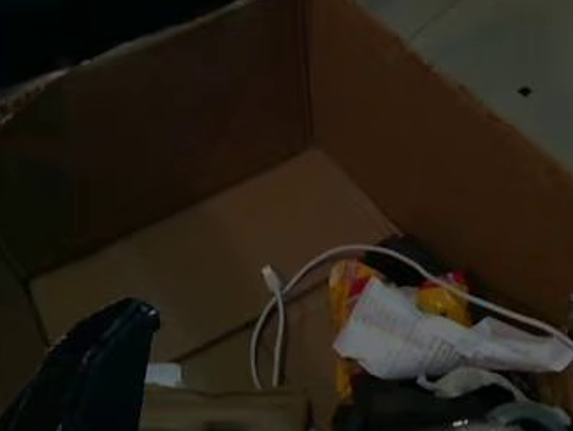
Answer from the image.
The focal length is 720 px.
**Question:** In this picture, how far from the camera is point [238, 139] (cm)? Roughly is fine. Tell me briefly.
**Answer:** 59 cm or so.

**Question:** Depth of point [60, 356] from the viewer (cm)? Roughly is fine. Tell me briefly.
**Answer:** About 9 cm from the camera.

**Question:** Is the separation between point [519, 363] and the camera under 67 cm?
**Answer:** Yes

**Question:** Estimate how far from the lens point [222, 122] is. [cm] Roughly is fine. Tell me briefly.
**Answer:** 57 cm or so.

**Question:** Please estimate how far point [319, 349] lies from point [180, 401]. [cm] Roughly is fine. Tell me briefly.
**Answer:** It comes to 11 cm.

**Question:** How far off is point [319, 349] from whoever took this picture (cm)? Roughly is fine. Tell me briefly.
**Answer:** It's roughly 51 cm from the lens.

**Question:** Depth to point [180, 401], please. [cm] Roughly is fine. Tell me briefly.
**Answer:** Depth: 46 cm.

